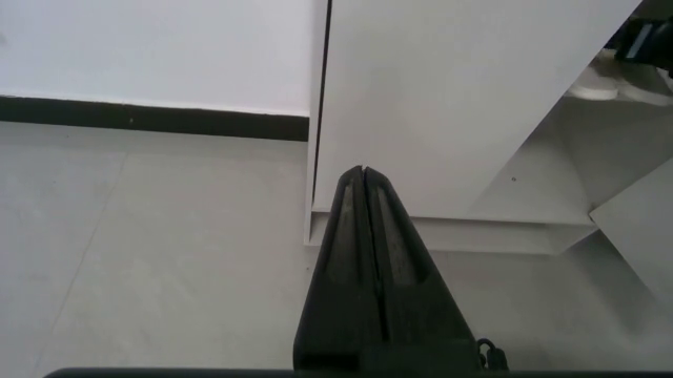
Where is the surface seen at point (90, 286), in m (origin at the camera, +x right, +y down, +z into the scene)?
(-0.378, 0.143, 0.524)

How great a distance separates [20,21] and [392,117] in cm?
59.7

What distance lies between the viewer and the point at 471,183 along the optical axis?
1.451 feet

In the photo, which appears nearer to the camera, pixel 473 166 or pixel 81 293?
pixel 473 166

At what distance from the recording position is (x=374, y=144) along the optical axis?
1.233 feet

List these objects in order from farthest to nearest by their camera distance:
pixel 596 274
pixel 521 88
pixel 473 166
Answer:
pixel 596 274 → pixel 473 166 → pixel 521 88

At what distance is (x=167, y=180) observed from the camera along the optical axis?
0.634 metres

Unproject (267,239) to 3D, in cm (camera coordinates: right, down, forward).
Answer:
(-11.8, 8.0, 59.8)

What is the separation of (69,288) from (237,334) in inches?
10.58

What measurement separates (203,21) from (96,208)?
36.7cm

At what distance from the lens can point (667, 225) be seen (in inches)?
16.99

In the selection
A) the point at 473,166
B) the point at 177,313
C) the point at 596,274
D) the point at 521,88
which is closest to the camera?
the point at 521,88

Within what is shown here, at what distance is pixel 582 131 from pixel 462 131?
0.347 meters

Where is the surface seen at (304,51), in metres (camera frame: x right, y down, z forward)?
(-0.051, -0.233, 0.560)

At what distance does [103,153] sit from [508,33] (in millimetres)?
693

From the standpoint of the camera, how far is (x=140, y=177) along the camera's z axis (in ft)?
2.067

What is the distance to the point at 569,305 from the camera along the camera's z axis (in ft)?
1.957

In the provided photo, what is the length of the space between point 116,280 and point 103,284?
0.018m

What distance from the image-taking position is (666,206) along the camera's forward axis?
43.1 centimetres

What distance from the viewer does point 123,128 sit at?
676 millimetres

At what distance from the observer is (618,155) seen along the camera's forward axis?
0.498 metres

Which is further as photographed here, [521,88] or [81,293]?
[81,293]

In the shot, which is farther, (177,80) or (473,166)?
(177,80)
